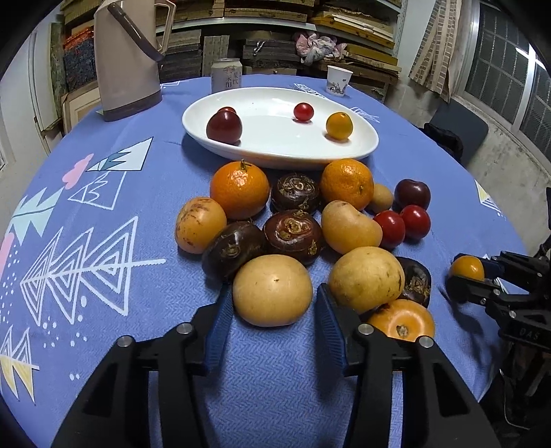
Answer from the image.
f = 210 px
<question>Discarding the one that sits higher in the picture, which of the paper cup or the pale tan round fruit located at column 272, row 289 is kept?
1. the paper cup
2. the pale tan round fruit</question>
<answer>2. the pale tan round fruit</answer>
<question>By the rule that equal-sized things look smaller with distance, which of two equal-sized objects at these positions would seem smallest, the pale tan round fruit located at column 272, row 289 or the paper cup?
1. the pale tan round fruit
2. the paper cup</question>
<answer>2. the paper cup</answer>
